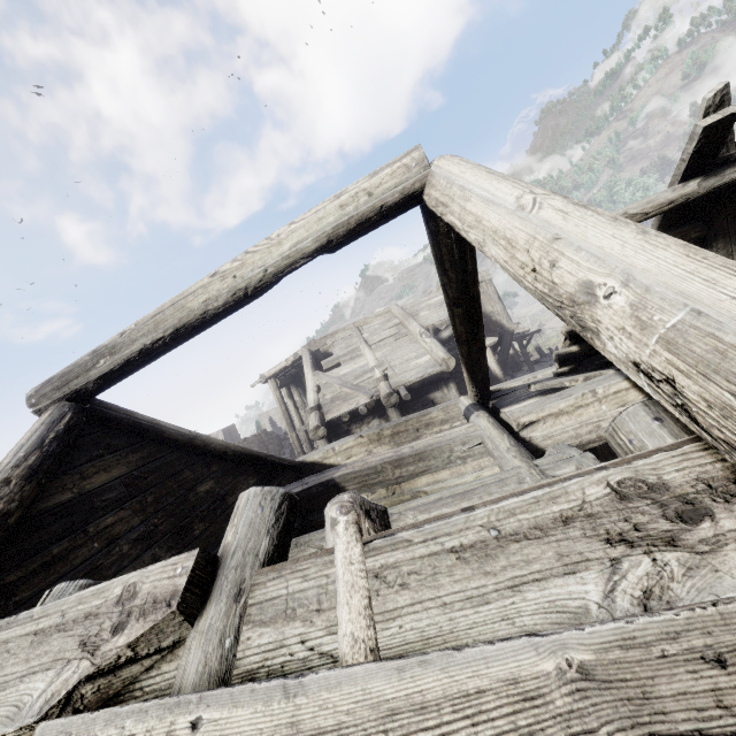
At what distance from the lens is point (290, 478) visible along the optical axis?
26.2 feet

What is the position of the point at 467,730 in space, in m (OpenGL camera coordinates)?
(0.22, -0.79, -0.80)

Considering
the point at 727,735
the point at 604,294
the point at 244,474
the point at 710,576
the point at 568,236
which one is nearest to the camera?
the point at 727,735

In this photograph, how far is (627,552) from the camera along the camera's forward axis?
1.02m

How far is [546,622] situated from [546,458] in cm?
314

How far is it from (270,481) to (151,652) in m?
6.50

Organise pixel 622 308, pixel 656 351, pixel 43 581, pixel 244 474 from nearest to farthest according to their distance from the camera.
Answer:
1. pixel 656 351
2. pixel 622 308
3. pixel 43 581
4. pixel 244 474

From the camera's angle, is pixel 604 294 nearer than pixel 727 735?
No

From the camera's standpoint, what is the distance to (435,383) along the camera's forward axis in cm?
1270

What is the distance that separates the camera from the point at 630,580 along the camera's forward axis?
3.16ft

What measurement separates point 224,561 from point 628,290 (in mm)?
1747

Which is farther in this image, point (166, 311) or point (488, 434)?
point (488, 434)

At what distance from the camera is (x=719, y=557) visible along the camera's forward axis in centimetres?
93

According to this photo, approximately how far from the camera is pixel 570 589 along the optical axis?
100cm

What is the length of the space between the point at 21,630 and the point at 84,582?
0.82 feet

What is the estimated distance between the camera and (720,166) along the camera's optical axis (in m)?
3.97

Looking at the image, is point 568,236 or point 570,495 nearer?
point 570,495

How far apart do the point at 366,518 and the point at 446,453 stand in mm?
4402

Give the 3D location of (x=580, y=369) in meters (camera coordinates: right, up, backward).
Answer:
(3.88, -0.03, -6.72)

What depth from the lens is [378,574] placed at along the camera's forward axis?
4.02ft

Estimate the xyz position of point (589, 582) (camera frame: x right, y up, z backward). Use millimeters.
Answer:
(597, -579, -993)

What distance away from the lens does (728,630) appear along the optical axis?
811 millimetres

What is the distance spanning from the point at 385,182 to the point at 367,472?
165 inches
